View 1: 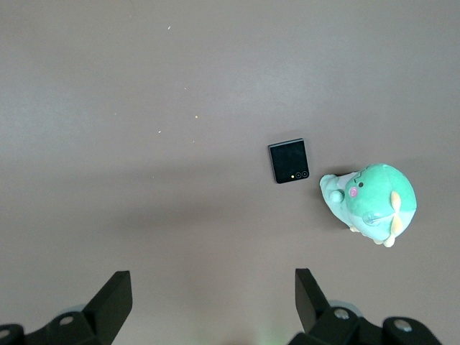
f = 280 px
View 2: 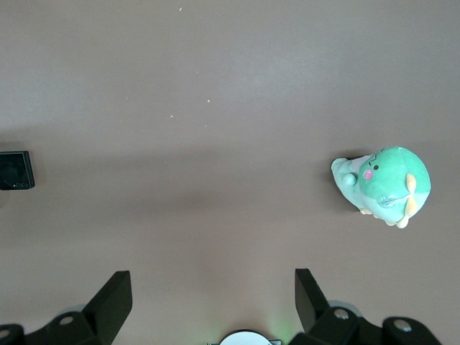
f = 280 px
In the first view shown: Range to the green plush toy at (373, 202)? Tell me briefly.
Depth: 0.426 m.
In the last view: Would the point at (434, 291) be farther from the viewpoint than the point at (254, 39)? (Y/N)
Y
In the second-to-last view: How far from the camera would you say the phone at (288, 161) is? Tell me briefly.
0.573 m, roughly.
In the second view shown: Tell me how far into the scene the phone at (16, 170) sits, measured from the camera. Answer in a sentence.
It's 0.593 m away.
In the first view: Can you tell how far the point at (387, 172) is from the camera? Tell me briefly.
0.427 m.
